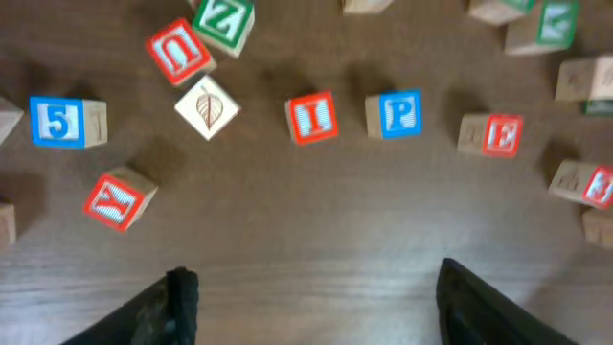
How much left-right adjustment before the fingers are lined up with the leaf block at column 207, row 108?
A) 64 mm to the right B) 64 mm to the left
B
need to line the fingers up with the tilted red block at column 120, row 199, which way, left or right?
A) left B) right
A
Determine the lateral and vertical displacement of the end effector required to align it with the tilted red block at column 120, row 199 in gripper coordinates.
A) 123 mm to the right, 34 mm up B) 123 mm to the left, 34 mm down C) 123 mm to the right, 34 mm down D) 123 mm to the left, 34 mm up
B
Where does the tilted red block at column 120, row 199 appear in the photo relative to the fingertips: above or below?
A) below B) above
B
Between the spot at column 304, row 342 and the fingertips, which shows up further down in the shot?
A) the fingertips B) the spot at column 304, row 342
B
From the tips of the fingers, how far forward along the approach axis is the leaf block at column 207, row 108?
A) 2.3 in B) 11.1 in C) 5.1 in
C
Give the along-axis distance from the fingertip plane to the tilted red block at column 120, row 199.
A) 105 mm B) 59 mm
A
